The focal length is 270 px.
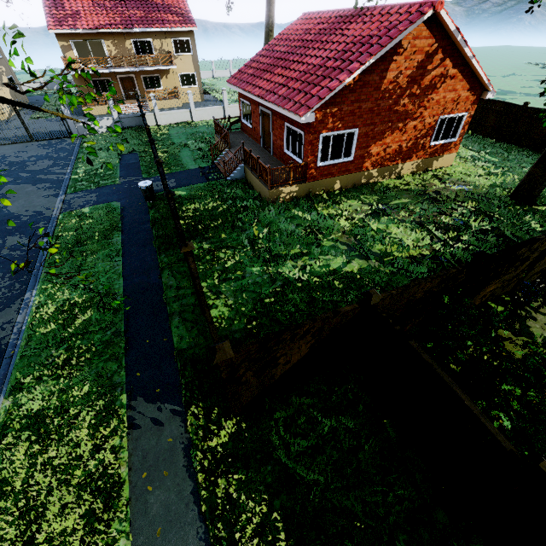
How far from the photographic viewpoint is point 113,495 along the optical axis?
5.12 m

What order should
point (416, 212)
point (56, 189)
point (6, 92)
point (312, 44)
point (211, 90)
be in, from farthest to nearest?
1. point (211, 90)
2. point (6, 92)
3. point (56, 189)
4. point (312, 44)
5. point (416, 212)

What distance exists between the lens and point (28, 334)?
799 cm

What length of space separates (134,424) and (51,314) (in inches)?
198

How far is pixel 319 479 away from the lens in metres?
5.16

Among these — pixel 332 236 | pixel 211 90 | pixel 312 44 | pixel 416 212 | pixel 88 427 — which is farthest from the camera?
pixel 211 90

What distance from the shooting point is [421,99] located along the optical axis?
12.9m

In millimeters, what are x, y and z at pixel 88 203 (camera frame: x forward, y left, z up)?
(13828, 9356, 3522)

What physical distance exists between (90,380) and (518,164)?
912 inches

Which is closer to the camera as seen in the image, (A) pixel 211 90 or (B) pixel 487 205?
(B) pixel 487 205

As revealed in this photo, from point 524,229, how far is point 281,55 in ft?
48.8

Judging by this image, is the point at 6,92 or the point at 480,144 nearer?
the point at 480,144

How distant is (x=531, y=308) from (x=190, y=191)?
14566 millimetres

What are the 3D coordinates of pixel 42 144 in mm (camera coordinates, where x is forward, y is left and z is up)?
(21328, 18029, 10031)

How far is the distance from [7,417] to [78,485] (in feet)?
9.03

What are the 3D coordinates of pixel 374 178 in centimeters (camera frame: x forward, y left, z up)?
(1474, -551, 509)

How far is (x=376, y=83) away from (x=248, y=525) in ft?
48.9

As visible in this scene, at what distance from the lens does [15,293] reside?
924 centimetres

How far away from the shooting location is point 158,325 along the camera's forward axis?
8008mm

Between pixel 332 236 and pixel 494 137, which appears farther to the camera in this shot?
pixel 494 137

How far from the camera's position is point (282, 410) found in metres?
6.06

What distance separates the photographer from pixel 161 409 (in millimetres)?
6246

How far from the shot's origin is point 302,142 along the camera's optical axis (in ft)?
41.1
